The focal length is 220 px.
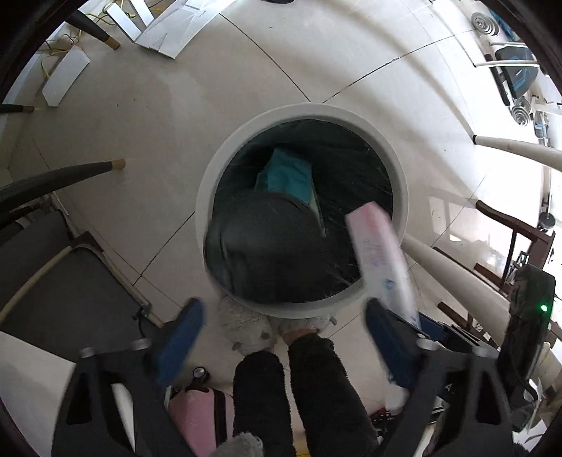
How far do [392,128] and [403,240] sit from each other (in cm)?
27.8

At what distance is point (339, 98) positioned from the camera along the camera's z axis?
15.40 inches

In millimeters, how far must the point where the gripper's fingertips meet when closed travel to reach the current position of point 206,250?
106

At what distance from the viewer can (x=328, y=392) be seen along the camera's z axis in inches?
12.94

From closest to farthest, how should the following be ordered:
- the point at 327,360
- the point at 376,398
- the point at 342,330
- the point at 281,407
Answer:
the point at 281,407, the point at 327,360, the point at 342,330, the point at 376,398

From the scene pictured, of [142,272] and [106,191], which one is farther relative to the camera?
[142,272]

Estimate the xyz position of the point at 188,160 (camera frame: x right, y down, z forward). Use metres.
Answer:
(-0.194, -0.154, 0.387)

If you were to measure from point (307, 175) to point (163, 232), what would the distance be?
33.4cm

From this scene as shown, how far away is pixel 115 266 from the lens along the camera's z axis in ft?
1.394

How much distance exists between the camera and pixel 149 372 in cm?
5.7

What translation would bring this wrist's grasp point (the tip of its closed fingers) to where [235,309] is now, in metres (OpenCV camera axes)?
(-0.118, 0.140, 0.363)

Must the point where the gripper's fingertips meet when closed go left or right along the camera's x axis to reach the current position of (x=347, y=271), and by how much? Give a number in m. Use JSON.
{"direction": "right", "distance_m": 0.084}

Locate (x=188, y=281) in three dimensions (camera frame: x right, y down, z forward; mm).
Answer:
(-239, 110, 491)

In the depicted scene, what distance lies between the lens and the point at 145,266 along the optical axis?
1.487 ft

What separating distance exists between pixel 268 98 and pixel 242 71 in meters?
0.085

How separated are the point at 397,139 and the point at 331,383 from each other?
57.6 centimetres

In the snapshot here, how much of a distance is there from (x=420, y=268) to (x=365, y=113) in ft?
1.771

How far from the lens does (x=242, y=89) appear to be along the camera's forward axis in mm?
351

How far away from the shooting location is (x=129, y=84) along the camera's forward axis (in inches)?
11.10

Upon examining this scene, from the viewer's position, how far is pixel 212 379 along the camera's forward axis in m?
0.658

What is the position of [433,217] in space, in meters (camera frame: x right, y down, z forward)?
(0.475, -0.062, 0.568)

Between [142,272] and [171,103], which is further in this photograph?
[142,272]

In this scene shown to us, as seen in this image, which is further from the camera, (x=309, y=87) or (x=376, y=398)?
(x=376, y=398)

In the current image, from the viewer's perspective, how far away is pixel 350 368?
81.0 centimetres

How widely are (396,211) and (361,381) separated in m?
1.055

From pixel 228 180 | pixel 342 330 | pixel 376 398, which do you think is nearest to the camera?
pixel 228 180

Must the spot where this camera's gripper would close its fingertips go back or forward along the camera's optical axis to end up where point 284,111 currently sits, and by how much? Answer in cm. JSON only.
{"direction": "forward", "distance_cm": 5.3}
